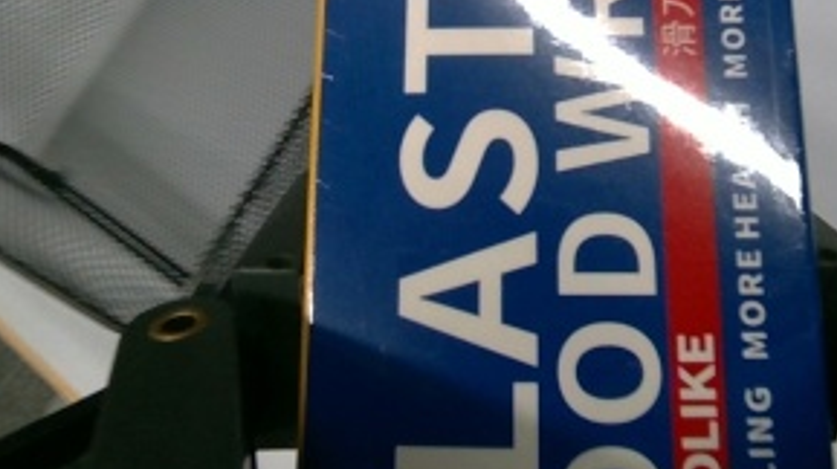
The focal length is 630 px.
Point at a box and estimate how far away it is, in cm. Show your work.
Location: (563, 351)
Endpoints: (317, 156), (800, 156)
Span in pixels = 800 - 317 = 483 px
Real span ≈ 5.5 cm
Distance from the camera = focal length * real span / span in pixels = 630 * 5.5 / 483 = 7.2 cm
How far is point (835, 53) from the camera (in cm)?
24.5
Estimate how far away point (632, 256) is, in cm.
6.9
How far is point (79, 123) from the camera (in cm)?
32.4
